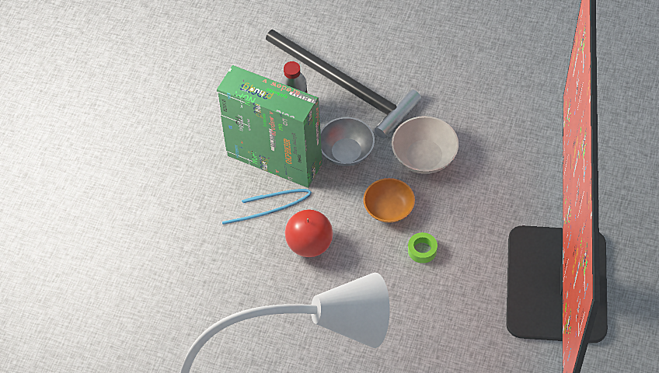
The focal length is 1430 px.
**Question:** please estimate depth for the monitor at (580, 228)
(in meters)
**Answer:** ~2.10 m

**Question:** Along the viewing direction, how far away is the spot at pixel (300, 237), in meters?
**Answer:** ~2.46 m

**Question:** What's the distance from my viewpoint to the box at (270, 125), in meters?
**Answer:** ~2.48 m

**Question:** Along the viewing direction, how far away is the spot at pixel (632, 193), in meters?
**Answer:** ~2.57 m

**Question:** What depth does the camera see the spot at pixel (538, 249) at, in meters?
**Answer:** ~2.50 m

**Question:** What's the depth to the spot at pixel (418, 119), in meters?
**Answer:** ~2.62 m

**Question:** What is the depth value of the bowl at (346, 141), in meters?
**Answer:** ~2.64 m

